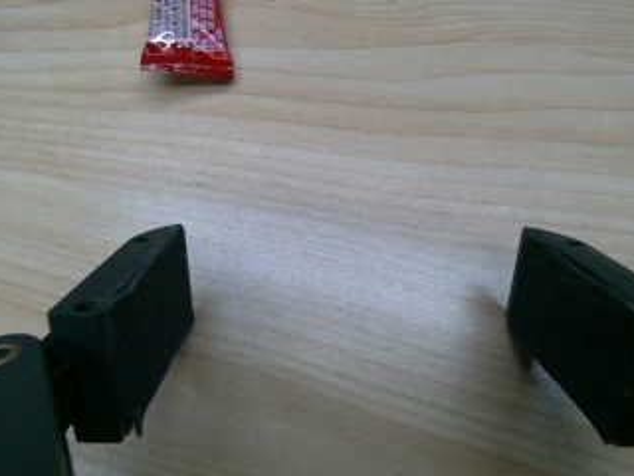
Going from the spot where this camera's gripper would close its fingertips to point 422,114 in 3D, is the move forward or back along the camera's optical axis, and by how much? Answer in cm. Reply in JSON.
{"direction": "forward", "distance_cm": 2.1}

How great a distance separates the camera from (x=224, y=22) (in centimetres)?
15.1

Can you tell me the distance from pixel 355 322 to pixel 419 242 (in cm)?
2.8

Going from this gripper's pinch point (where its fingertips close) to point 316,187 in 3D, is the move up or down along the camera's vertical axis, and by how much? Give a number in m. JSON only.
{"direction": "up", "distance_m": 0.023}

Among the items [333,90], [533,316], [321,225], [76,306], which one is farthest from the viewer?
[333,90]

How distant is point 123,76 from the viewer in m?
0.139

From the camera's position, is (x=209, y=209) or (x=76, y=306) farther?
(x=209, y=209)

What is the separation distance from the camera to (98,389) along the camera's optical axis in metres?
0.062

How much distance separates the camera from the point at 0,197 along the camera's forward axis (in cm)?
11.7

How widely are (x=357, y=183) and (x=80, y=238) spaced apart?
0.247 ft

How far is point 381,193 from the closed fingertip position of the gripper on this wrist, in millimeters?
24

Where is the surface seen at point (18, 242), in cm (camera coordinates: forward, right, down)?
(11.0, -7.8, 0.1)

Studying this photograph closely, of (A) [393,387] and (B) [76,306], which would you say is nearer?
(B) [76,306]

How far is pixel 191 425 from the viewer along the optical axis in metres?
0.091

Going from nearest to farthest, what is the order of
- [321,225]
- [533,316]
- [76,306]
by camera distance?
[76,306], [533,316], [321,225]

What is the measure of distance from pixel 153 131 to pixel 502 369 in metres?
0.114

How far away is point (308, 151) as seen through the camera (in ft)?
0.412

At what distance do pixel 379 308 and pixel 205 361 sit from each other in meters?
0.043

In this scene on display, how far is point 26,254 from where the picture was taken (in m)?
0.109

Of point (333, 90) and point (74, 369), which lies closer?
point (74, 369)

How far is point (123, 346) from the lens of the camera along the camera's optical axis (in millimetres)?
64

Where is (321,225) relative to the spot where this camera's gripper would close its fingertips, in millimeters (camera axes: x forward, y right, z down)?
(2, -7, -12)

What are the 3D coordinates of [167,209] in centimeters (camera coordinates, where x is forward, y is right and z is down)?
(11.6, -4.0, -0.8)

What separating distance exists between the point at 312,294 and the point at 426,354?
3.0 centimetres

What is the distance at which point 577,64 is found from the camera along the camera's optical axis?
14.5cm

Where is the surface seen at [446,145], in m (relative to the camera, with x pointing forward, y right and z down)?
(0.128, 0.038, -0.027)
